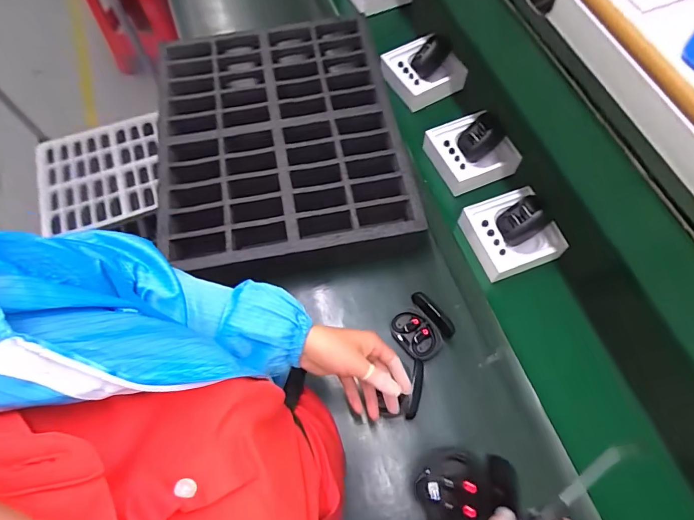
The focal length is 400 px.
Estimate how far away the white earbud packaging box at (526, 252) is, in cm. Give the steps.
Edge pixels: (472, 252), (553, 221)
Actual size ≈ 15.3 cm
Apparent size = √((553 - 472)² + (252 - 221)²) = 87 px
Depth = focal length × actual size / apparent size = 400 × 15.3 / 87 = 70.3 cm
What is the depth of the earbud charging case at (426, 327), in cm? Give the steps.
Edge pixels: (411, 294), (453, 336)
Actual size ≈ 9.3 cm
Apparent size = √((453 - 411)² + (336 - 294)²) = 59 px
Depth = focal length × actual size / apparent size = 400 × 9.3 / 59 = 63.1 cm
